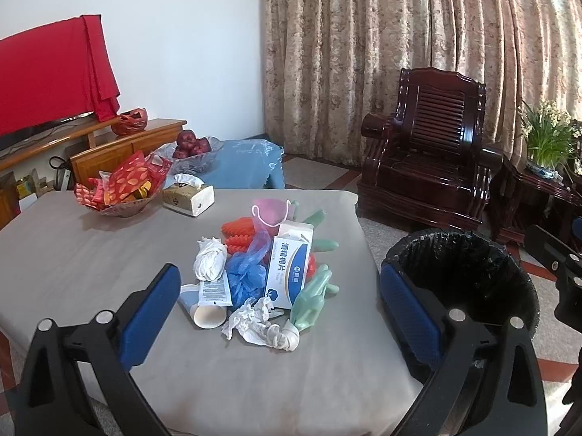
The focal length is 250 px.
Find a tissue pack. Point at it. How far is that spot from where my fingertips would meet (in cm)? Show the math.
Where the fingertips would meet: pixel (280, 257), depth ~ 13.1 cm
Tissue pack: pixel (188, 195), depth ~ 56.8 cm
Ahead = object depth - fingertip depth = 56.8 - 13.1 = 43.7 cm
Right of the fingertips ~ -22.3 cm
Down from the fingertips ~ -3.0 cm
Straight-line distance = sqrt(ahead**2 + right**2 + down**2) = sqrt(43.7**2 + (-22.3)**2 + (-3.0)**2) = 49.2 cm
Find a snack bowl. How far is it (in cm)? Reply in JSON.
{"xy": [124, 193], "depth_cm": 51.6}
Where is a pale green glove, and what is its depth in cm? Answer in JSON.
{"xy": [313, 299], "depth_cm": 29.9}
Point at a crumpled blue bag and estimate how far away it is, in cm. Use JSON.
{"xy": [247, 273], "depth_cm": 33.8}
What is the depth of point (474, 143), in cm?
128.1
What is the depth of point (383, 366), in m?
0.243
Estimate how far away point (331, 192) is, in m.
0.691
